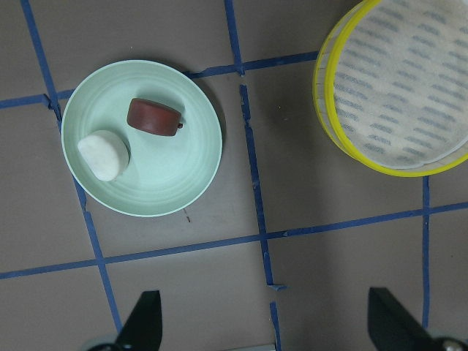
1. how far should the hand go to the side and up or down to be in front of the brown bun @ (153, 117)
Left by 111 millimeters; up by 100 millimeters.
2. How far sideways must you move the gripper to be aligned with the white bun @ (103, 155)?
Left by 176 millimeters.
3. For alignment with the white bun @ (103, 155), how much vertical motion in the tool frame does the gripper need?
Up by 55 millimeters.
